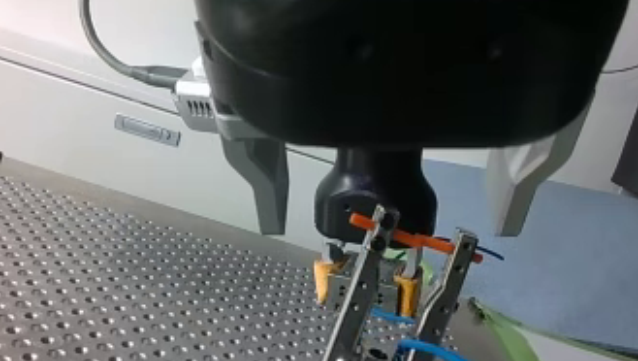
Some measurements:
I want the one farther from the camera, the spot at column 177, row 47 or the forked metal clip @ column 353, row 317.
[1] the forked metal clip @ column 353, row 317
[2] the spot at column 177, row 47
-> [2] the spot at column 177, row 47
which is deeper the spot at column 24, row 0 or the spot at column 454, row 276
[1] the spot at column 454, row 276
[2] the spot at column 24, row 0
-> [2] the spot at column 24, row 0
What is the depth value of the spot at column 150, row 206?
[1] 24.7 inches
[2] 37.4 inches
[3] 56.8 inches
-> [1] 24.7 inches
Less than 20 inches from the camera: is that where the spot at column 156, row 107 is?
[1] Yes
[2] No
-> [2] No
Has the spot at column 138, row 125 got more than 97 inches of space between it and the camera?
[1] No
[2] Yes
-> [1] No
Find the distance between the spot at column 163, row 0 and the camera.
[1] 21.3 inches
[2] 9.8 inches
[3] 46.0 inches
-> [3] 46.0 inches
